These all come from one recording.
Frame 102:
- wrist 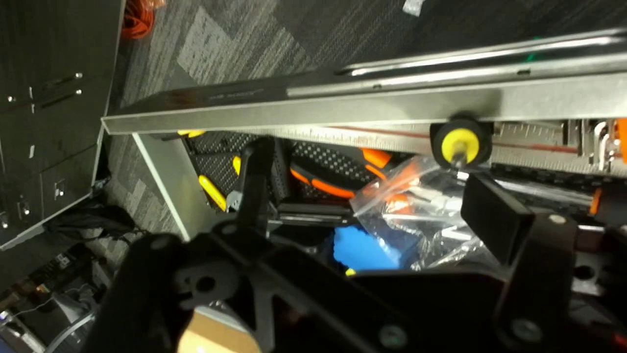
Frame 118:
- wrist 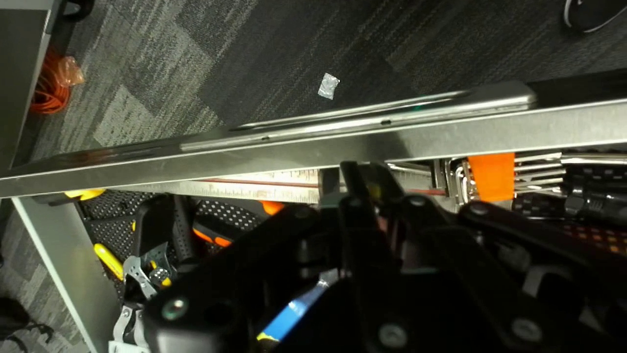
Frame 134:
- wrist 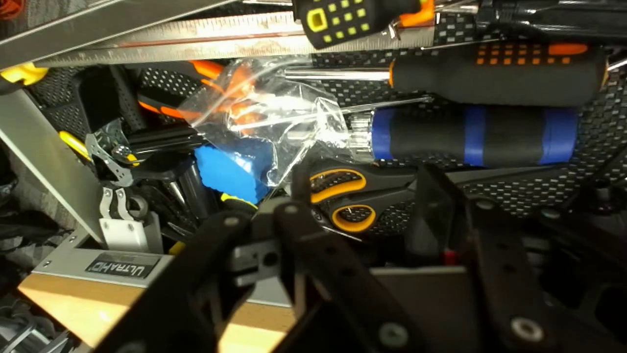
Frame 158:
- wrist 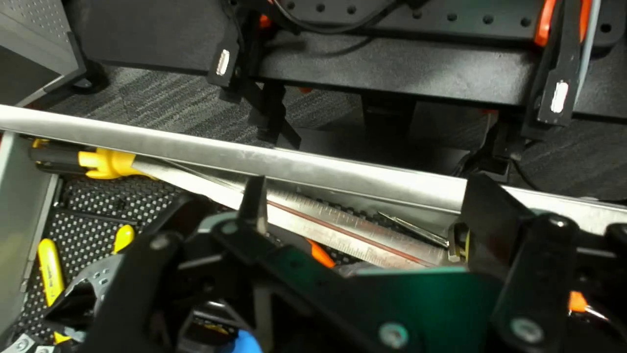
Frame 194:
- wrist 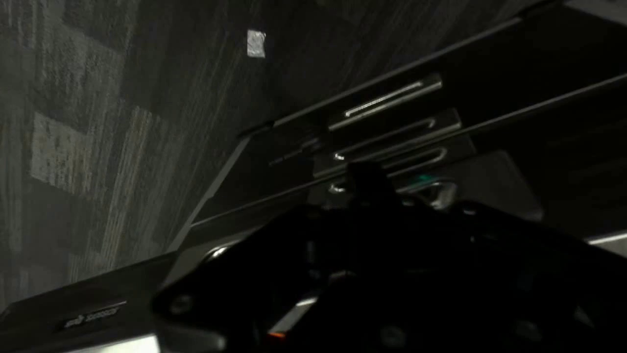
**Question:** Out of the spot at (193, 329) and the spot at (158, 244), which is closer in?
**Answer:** The spot at (193, 329).

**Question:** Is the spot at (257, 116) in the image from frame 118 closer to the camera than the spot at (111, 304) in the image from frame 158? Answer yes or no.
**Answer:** No.

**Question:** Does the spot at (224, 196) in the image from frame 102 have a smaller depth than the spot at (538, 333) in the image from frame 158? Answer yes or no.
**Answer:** No.

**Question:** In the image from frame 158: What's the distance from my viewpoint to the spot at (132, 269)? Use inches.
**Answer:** 3.7 inches.

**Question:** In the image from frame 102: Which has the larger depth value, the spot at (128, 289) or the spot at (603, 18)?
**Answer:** The spot at (603, 18).

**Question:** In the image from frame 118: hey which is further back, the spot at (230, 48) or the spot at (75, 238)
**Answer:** The spot at (230, 48).

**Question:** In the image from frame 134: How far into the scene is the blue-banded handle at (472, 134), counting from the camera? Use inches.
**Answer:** 9.3 inches.

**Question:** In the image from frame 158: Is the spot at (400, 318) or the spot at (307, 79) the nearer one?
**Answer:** The spot at (400, 318).

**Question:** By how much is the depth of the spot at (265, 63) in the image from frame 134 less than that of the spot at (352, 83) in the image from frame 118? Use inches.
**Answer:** 32.7 inches.

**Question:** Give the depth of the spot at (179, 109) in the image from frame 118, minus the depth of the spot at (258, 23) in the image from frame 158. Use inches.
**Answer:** 39.4 inches.

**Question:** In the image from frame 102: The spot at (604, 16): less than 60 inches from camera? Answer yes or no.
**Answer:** Yes.

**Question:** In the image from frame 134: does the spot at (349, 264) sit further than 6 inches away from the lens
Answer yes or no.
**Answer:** No.

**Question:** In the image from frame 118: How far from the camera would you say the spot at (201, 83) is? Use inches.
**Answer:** 49.7 inches.

